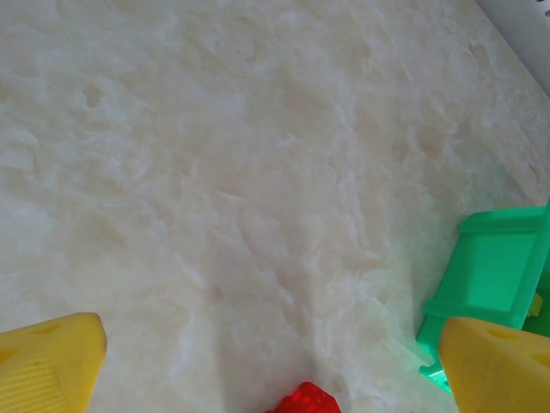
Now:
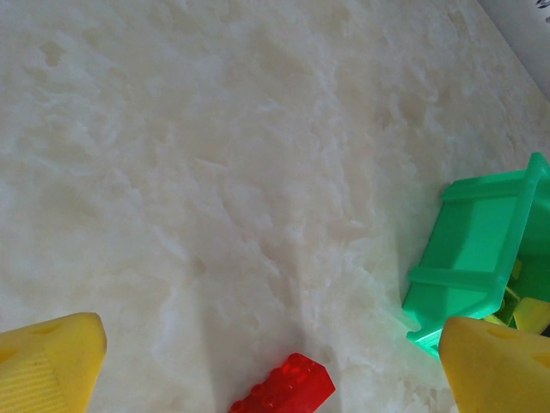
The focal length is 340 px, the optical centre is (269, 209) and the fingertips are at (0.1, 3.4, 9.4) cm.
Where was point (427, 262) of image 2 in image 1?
[442, 295]
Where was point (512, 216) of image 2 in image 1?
[530, 254]
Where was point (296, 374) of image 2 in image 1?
[306, 404]
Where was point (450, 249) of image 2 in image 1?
[466, 283]
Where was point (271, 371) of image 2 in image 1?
[282, 398]
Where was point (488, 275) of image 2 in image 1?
[504, 314]
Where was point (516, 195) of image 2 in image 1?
[534, 232]
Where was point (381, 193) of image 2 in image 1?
[396, 224]
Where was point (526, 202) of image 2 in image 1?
[544, 241]
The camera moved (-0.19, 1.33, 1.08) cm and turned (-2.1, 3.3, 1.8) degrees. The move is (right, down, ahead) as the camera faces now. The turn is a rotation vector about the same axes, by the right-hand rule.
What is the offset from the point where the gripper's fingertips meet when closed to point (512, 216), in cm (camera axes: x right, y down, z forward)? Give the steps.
Same point in image 1: (530, 254)
Lens distortion: small
Corrected for the turn = (530, 254) rotated by (2.1, -3.3, -1.8) degrees = (500, 232)
Disparity in y = 232 - 216 = 16 px
Pixels from centre = 232 - 209 = 23 px
Depth = (focal length × move down - pixels from centre × move ahead) / disparity = (340 × 1.33 - 23 × 1.08) / 16 = (452.2 - 24.84) / 16 = 427.36 / 16 = 26.7 cm
Right of the camera ≈ 19.4 cm
Down from the camera ≈ 0.6 cm
Offset = (right, down, depth) - fingertips = (19.4, 0.6, 26.7) - (0.1, 3.4, 9.4) = (19.3, -2.8, 17.3) cm
If I closed now, would that point be between the fingertips? no
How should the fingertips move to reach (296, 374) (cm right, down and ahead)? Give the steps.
Same point in image 1: (306, 404)
Lens distortion: small
Corrected for the turn = (306, 404) rotated by (2.1, -3.3, -1.8) degrees = (292, 386)
Disparity in y = 386 - 374 = 12 px
Pixels from centre = 386 - 209 = 177 px
Depth = (focal length × move down - pixels from centre × move ahead) / disparity = (340 × 1.33 - 177 × 1.08) / 12 = (452.2 - 191.16) / 12 = 261.04 / 12 = 21.8 cm
Right of the camera = (x - centre x) × depth / focal length = (296 - 269) × 21.8 / 340 = 1.7 cm
Down from the camera = (y - centre y) × depth / focal length = (374 - 209) × 21.8 / 340 = 10.6 cm
Offset = (right, down, depth) - fingertips = (1.7, 10.6, 21.8) - (0.1, 3.4, 9.4) = (1.6, 7.2, 12.4) cm
If I closed now, would that point be between the fingertips? no
